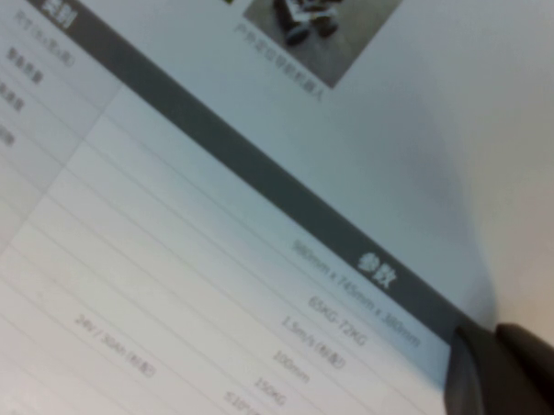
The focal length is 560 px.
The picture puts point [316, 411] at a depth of 13.2 centimeters.
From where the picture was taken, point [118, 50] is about 12.7 centimeters away.
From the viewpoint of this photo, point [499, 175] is 12.5 centimeters away.
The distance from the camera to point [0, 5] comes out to 13.1 centimeters.
